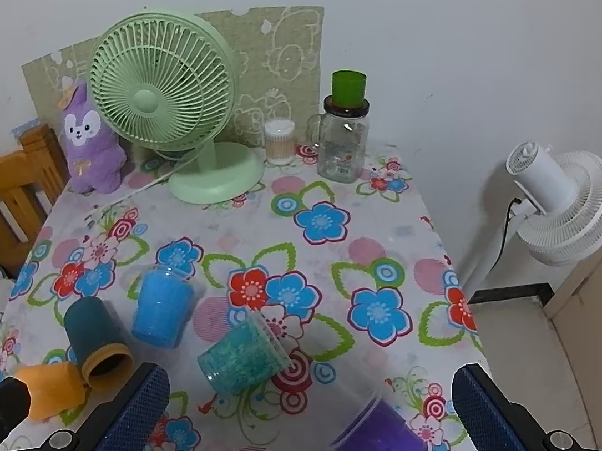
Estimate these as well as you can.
Q1. Would the speckled teal cup at pixel 249,354 make it through a 3 cm-wide passage?
A1. No.

Q2. Which has the larger distance to the camera, the speckled teal cup at pixel 249,354 or the purple cup at pixel 378,441?
A2. The speckled teal cup.

Q3. How far off is the light blue cup at pixel 166,291 from whoever took this picture? A rough figure will do.
A3. 36 cm.

